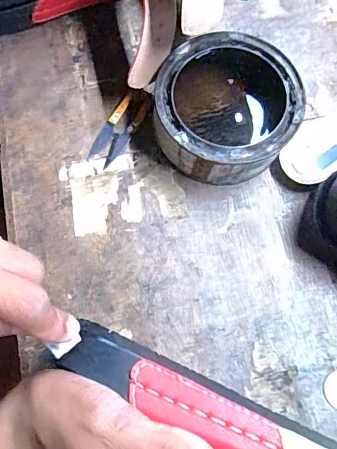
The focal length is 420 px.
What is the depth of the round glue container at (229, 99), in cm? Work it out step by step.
Edges: (229, 31), (229, 184)
Physical size ~ 11.7 cm
Size in the image = 184 - 31 = 153 px
Depth = focal length * physical size / size in the image = 420 * 11.7 / 153 = 32.1 cm
